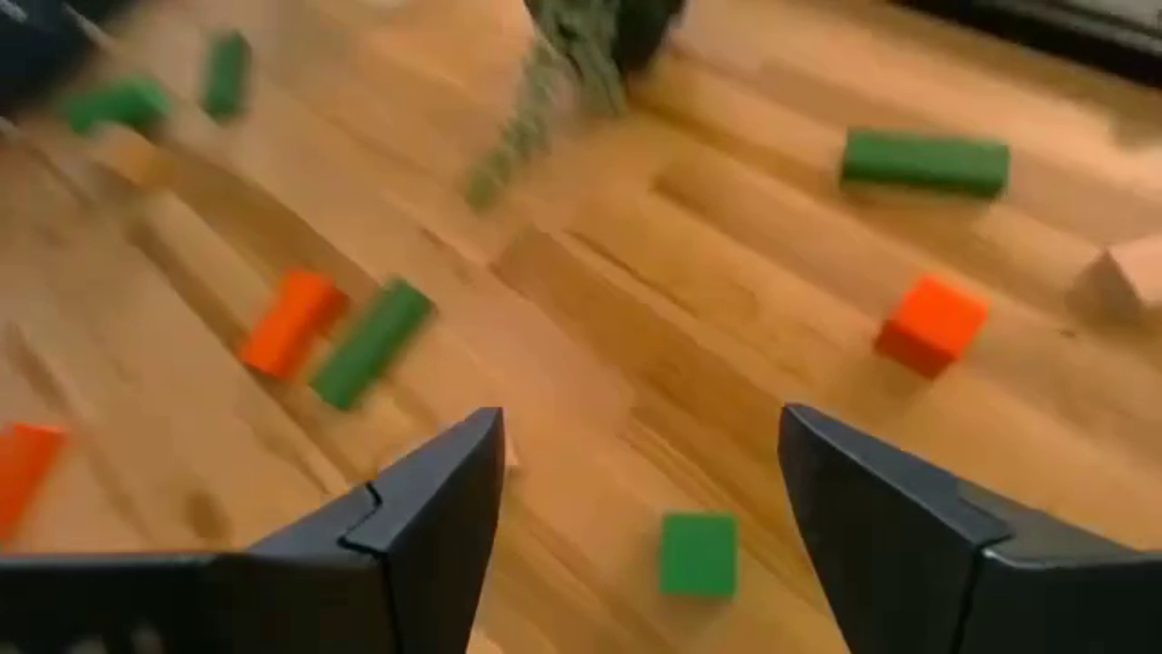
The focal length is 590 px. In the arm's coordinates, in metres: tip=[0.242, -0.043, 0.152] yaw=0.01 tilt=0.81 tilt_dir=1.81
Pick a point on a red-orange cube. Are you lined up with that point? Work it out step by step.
Red-orange cube: at (930, 329)
Spot straight below the gripper: (706, 518)
Offset right in the image ~ 0.100 m
Offset up in the image ~ 0.073 m
Image right, in the arm's axes = (cos(yaw), sin(yaw)) = (cos(0.01), sin(0.01)) = (1.000, 0.010)
Image up, in the arm's axes = (-sin(yaw), cos(yaw)) = (-0.010, 1.000)
Move = offset right * image right + offset up * image up = 0.100 * (1.000, 0.010) + 0.073 * (-0.010, 1.000) = (0.099, 0.074) m
New position = tip + move = (0.242, -0.043) + (0.099, 0.074) = (0.341, 0.031) m
Length of the move = sqrt(0.099**2 + 0.074**2) = 0.124 m
Lined up (within 0.02 m)? 0.124 >= 0.02, so no
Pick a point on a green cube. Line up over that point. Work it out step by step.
Green cube: at (699, 535)
Spot straight below the gripper: (706, 518)
Offset right in the image ~ -0.004 m
Offset up in the image ~ -0.006 m
Image right, in the arm's axes = (cos(yaw), sin(yaw)) = (cos(0.01), sin(0.01)) = (1.000, 0.010)
Image up, in the arm's axes = (-sin(yaw), cos(yaw)) = (-0.010, 1.000)
Move = offset right * image right + offset up * image up = -0.004 * (1.000, 0.010) + (-0.006) * (-0.010, 1.000) = (-0.004, -0.006) m
New position = tip + move = (0.242, -0.043) + (-0.004, -0.006) = (0.238, -0.049) m
Length of the move = sqrt((-0.004)**2 + (-0.006)**2) = 0.007 m
Already lined up (within 0.02 m)? 0.007 < 0.02, so yes
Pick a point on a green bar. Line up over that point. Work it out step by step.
Green bar: at (393, 318)
Spot straight below the gripper: (706, 518)
Offset right in the image ~ -0.163 m
Offset up in the image ~ 0.110 m
Image right, in the arm's axes = (cos(yaw), sin(yaw)) = (cos(0.01), sin(0.01)) = (1.000, 0.010)
Image up, in the arm's axes = (-sin(yaw), cos(yaw)) = (-0.010, 1.000)
Move = offset right * image right + offset up * image up = -0.163 * (1.000, 0.010) + 0.110 * (-0.010, 1.000) = (-0.164, 0.108) m
New position = tip + move = (0.242, -0.043) + (-0.164, 0.108) = (0.078, 0.065) m
Length of the move = sqrt((-0.164)**2 + 0.108**2) = 0.196 m
Already lined up (within 0.02 m)? 0.196 >= 0.02, so no
